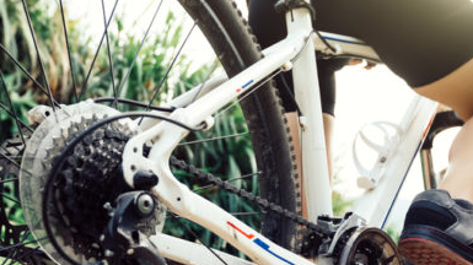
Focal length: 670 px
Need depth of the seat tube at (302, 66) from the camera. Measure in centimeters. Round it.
Around 119 cm.

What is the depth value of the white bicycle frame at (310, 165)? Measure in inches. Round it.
Around 48 in.

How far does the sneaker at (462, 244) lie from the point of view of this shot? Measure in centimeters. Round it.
Around 110 cm.

